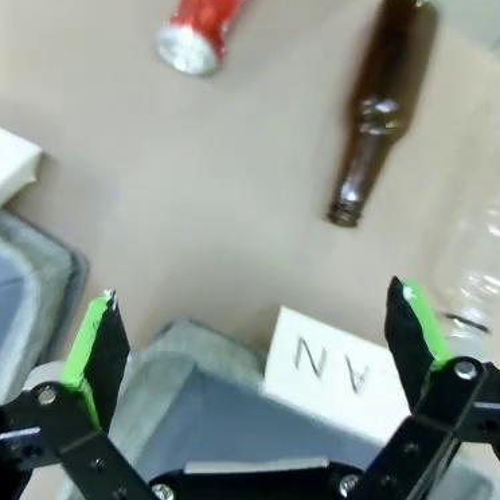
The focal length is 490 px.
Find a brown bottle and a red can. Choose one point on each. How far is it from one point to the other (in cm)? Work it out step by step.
Brown bottle: pixel (394, 63), depth ~ 35.1 cm
Red can: pixel (191, 43), depth ~ 34.4 cm
Gap in the image plane ~ 15.3 cm
Depth gap = 35.1 - 34.4 = 0.7 cm
Straight-line distance = sqrt(gap in the image plane**2 + depth gap**2) = sqrt(15.3**2 + 0.7**2) = 15.3 cm
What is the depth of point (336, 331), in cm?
34.5
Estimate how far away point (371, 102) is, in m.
0.350
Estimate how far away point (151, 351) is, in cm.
26.6
